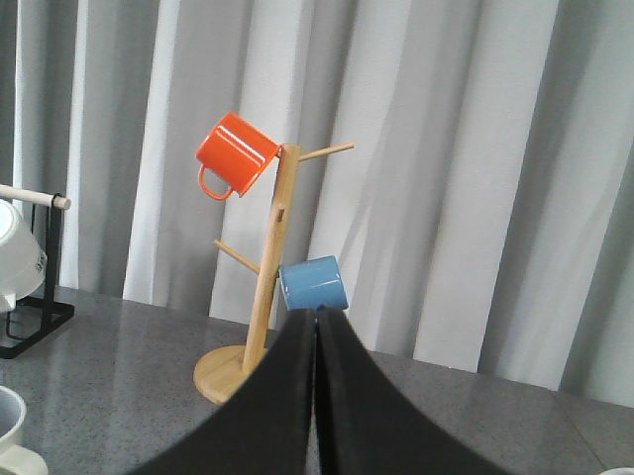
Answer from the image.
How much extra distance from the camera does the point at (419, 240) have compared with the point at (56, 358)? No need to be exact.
about 15 centimeters
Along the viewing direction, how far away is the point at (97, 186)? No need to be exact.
about 73 centimeters
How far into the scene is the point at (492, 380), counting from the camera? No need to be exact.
about 71 centimeters
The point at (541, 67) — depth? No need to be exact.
about 61 centimeters
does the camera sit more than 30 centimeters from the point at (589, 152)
yes
